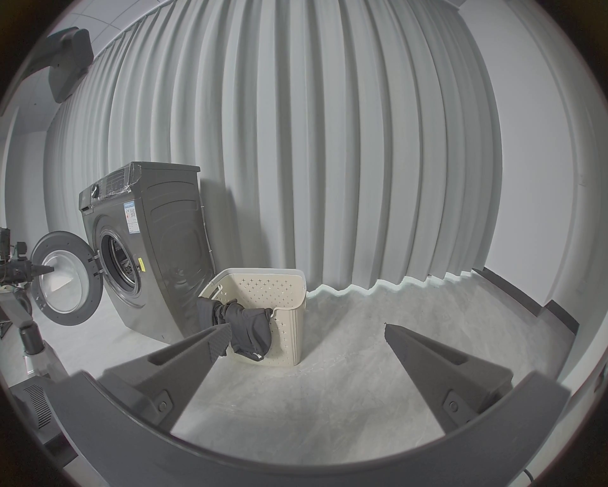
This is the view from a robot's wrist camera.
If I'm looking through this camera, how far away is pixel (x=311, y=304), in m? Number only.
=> 0.999
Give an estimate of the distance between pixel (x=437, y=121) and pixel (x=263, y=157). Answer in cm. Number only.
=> 111.0
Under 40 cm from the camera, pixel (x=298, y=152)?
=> no
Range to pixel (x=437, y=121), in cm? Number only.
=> 70.0
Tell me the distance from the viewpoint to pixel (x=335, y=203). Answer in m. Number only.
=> 0.935
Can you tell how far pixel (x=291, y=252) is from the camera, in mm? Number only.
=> 1050
